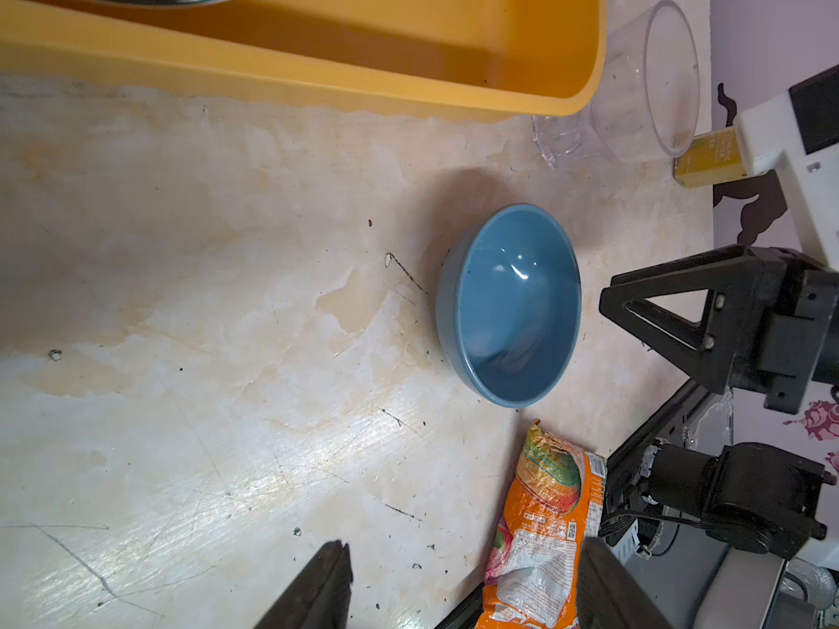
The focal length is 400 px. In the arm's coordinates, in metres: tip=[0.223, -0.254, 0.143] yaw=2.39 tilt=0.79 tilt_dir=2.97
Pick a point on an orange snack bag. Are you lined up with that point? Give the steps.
Orange snack bag: pixel (554, 504)
Going straight down, the gripper lands at: (277, 435)
Gap right in the image: about 0.186 m
Gap up in the image: about -0.078 m
Image right, in the arm's axes = (cos(yaw), sin(yaw)) = (cos(2.39), sin(2.39)) = (-0.731, 0.683)
Image up, in the arm's axes = (-sin(yaw), cos(yaw)) = (-0.683, -0.731)
Move = gap right * image right + gap up * image up = 0.186 * (-0.731, 0.683) + (-0.078) * (-0.683, -0.731) = (-0.083, 0.184) m
New position = tip + move = (0.223, -0.254) + (-0.083, 0.184) = (0.140, -0.070) m
Length of the move = sqrt((-0.083)^2 + 0.184^2) = 0.202 m
Lined up (within 0.02 m)? 0.202 >= 0.02, so no
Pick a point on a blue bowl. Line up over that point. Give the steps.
Blue bowl: pixel (510, 299)
Going straight down, the gripper lands at: (277, 435)
Gap right in the image: about 0.156 m
Gap up in the image: about 0.065 m
Image right, in the arm's axes = (cos(yaw), sin(yaw)) = (cos(2.39), sin(2.39)) = (-0.731, 0.683)
Image up, in the arm's axes = (-sin(yaw), cos(yaw)) = (-0.683, -0.731)
Move = gap right * image right + gap up * image up = 0.156 * (-0.731, 0.683) + 0.065 * (-0.683, -0.731) = (-0.158, 0.059) m
New position = tip + move = (0.223, -0.254) + (-0.158, 0.059) = (0.065, -0.195) m
Length of the move = sqrt((-0.158)^2 + 0.059^2) = 0.169 m
Lined up before the move (within 0.02 m)? 0.169 >= 0.02, so no
